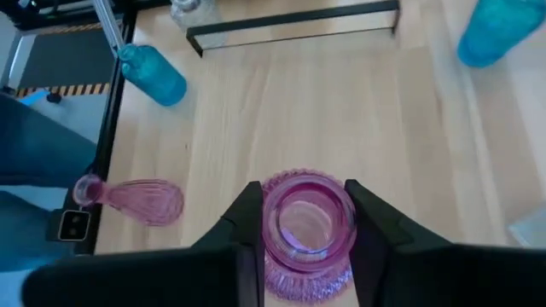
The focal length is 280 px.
1. Give me the range from the camera to the ribbed pink vase @ (307, 228). Reply in plain English.
About 9.4 cm.
2. Give me the range from the camera to point (352, 188). Reply in plain English.
About 9.6 cm.
3. Give me the range from the camera to point (287, 249). Reply in plain English.
About 9.2 cm.
4. Give me the range from the camera to point (360, 16). Reply in plain English.
About 26.2 cm.
5. Give me the range from the camera to point (492, 223). Reply in plain English.
About 32.7 cm.
